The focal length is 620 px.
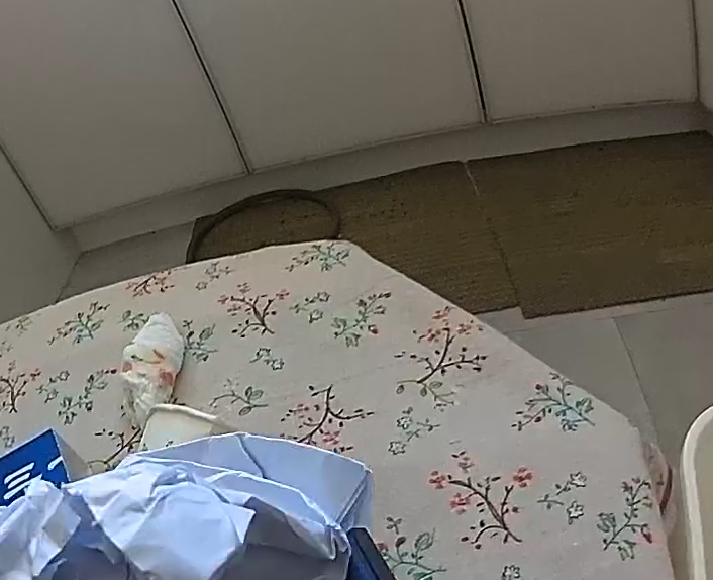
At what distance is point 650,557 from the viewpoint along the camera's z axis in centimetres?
25.6

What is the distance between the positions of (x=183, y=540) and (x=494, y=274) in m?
0.78

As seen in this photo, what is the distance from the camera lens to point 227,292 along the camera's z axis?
0.46 meters

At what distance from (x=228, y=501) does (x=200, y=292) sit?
385mm

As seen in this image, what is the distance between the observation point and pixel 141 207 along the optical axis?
3.552ft

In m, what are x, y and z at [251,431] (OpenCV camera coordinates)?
(-0.061, 0.084, 0.360)

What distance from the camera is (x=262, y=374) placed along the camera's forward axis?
1.292 ft

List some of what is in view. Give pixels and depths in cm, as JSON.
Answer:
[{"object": "floral tablecloth", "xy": [463, 429], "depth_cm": 33.8}, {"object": "brown mat", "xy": [614, 227], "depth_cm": 85.6}]

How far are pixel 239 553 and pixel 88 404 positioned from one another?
35.1 cm

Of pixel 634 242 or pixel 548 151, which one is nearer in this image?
pixel 634 242

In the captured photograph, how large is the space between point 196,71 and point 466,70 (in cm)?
41.3

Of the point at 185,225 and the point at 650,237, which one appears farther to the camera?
the point at 185,225

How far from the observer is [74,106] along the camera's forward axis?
0.92 m

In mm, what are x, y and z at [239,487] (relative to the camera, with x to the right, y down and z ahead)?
(-19, 33, 100)

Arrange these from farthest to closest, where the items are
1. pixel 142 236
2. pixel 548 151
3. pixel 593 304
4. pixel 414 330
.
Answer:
pixel 142 236, pixel 548 151, pixel 593 304, pixel 414 330

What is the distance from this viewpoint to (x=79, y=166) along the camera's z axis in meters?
0.99

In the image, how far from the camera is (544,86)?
94.2 centimetres

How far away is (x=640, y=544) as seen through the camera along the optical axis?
26.3cm
